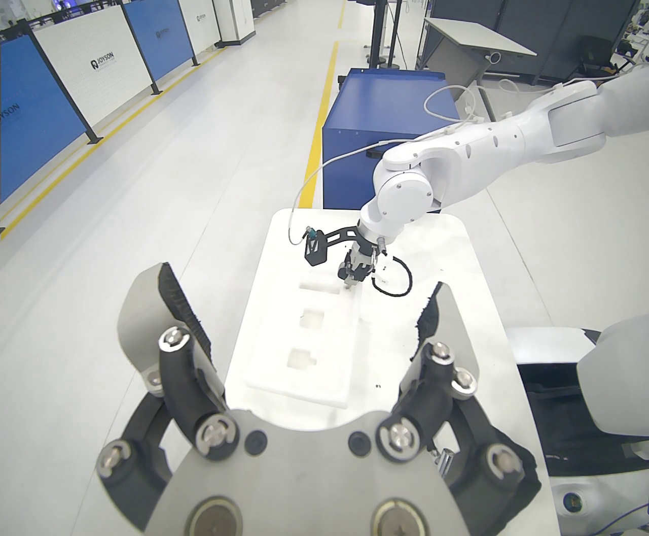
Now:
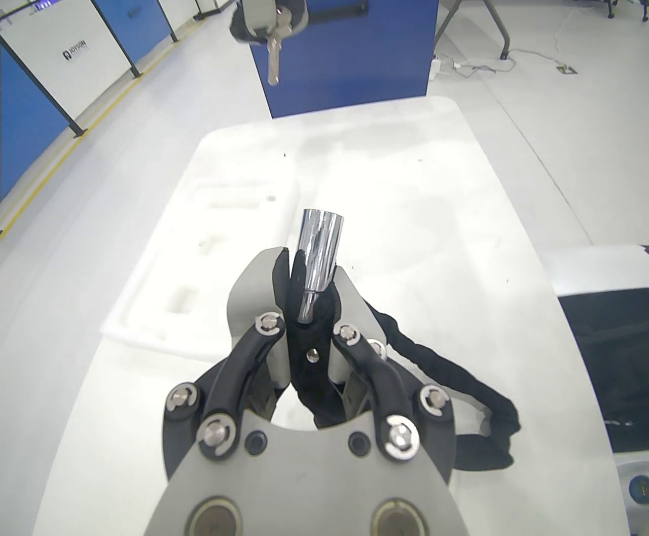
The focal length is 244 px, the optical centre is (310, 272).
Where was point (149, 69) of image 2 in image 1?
[169, 88]
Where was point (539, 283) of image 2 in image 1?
[511, 368]
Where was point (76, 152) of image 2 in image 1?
[90, 160]
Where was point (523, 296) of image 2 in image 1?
[502, 375]
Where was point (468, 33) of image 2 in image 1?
[462, 113]
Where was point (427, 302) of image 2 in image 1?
hidden
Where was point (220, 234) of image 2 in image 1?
[314, 311]
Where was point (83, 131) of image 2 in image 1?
[98, 139]
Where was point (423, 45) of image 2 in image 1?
hidden
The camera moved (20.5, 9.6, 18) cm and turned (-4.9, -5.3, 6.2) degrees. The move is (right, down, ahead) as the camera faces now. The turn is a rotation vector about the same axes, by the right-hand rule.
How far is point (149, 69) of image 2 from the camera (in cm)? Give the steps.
In image 1: (169, 88)
Lens distortion: too large to triangulate
Depth ≈ 328.3 cm
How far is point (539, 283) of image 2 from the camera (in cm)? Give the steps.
In image 1: (511, 368)
Lens distortion: too large to triangulate
Depth ≈ 27.1 cm
